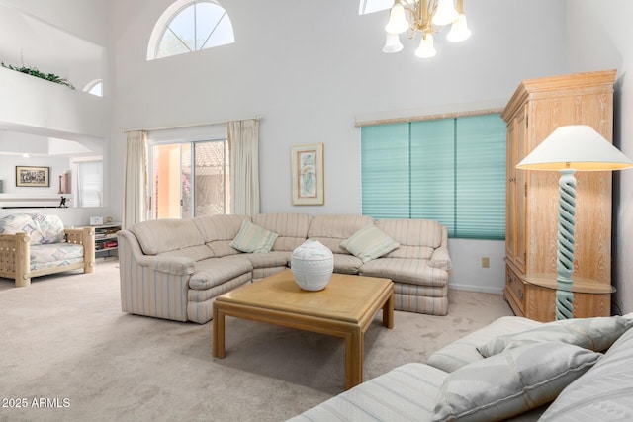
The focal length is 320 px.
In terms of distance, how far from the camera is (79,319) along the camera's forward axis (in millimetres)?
2930

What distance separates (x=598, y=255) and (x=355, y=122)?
288cm

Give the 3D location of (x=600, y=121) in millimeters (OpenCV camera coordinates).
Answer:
(2066, -654, 2344)

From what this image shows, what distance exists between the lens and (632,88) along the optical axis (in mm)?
2109

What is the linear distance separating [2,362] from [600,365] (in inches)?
123

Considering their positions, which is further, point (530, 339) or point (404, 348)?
point (404, 348)

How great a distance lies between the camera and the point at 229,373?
2.01 meters

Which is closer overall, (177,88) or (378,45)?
(378,45)

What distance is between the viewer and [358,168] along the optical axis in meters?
4.32

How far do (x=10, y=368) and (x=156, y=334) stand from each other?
862mm

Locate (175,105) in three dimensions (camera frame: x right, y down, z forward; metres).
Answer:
(-2.38, -1.79, 5.45)

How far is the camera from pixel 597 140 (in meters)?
1.84

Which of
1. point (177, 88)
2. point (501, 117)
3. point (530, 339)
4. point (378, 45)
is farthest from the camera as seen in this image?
point (177, 88)

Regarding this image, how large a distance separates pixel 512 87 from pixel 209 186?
4548mm

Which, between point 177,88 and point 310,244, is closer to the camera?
point 310,244

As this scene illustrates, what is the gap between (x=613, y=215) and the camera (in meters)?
2.41

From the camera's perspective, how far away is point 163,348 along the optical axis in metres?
2.36

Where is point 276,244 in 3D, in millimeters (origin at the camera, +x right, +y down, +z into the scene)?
(-528, 443, 4254)

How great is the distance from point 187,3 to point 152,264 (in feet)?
16.0

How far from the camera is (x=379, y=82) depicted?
4.13 meters

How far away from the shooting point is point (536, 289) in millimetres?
2494

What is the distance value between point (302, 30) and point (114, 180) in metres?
4.42

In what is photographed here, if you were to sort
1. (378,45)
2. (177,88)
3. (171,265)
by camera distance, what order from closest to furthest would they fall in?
(171,265), (378,45), (177,88)
